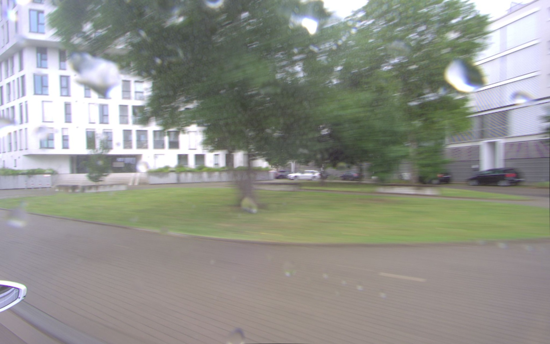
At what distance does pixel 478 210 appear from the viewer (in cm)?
852

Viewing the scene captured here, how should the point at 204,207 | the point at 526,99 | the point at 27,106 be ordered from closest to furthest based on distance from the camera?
the point at 204,207, the point at 526,99, the point at 27,106

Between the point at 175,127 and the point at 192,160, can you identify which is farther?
the point at 192,160

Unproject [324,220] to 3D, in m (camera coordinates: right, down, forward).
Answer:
(1.28, 1.08, 7.36)

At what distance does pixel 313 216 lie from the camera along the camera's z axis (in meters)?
8.06

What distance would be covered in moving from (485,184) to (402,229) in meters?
23.6

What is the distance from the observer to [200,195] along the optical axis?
14.9 metres

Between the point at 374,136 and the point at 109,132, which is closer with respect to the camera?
the point at 374,136

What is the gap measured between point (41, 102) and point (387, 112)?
1495 inches

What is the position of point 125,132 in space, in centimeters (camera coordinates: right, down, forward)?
(-1934, -558, 3634)

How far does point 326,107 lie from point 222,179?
2959 centimetres

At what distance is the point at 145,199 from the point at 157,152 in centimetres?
2435

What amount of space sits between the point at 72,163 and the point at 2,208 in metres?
27.6

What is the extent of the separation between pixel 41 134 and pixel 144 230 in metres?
35.2

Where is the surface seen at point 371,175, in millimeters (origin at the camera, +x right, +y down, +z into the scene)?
(3788, -90, 11014)

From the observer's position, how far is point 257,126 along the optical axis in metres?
9.34

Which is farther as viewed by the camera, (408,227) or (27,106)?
(27,106)

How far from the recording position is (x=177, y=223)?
293 inches

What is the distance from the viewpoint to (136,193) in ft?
55.3

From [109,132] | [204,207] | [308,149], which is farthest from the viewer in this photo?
[109,132]

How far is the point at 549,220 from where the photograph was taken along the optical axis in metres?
7.07

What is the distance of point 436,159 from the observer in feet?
52.6

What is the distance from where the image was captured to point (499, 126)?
27.1m
